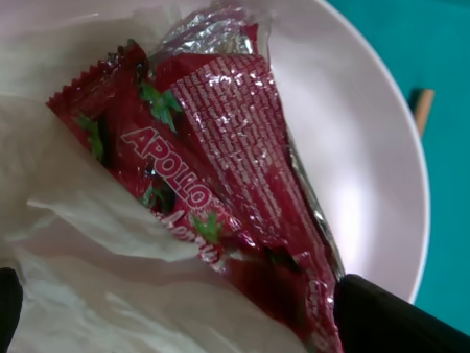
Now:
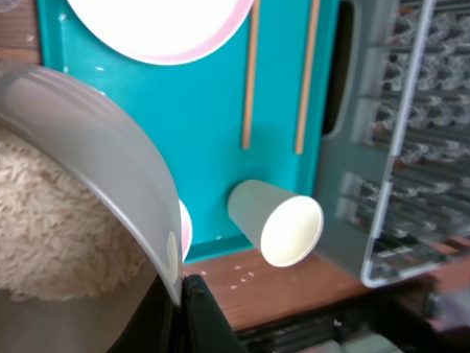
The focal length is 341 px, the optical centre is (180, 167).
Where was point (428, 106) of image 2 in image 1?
out of view
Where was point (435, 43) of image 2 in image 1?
out of view
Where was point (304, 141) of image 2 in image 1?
out of view
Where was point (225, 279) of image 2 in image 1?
out of view
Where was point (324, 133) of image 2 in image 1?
out of view
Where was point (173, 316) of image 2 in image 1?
on the gripper
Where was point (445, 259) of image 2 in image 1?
out of view
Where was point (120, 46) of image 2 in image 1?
out of view
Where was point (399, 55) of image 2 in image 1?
out of view
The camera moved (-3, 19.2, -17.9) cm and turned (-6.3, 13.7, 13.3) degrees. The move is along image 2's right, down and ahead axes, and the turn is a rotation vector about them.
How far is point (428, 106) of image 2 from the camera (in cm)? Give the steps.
In image 1: out of view, so can't triangulate
Depth by eye ≈ 47.2 cm
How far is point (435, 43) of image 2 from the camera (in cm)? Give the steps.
In image 1: out of view, so can't triangulate
Depth by eye ≈ 43.6 cm
